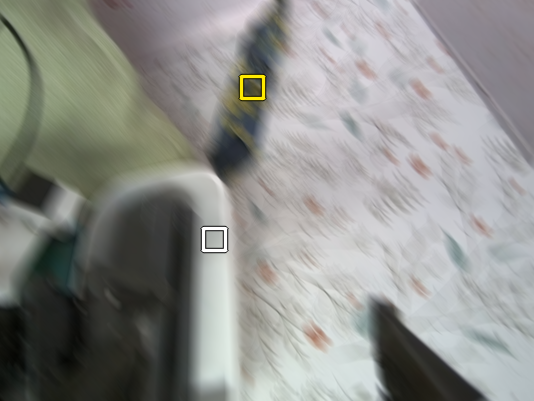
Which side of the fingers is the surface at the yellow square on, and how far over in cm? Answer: left: 1.7 cm
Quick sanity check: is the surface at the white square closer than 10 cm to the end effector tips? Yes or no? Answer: no
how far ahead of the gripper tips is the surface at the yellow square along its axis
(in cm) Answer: 31.7 cm
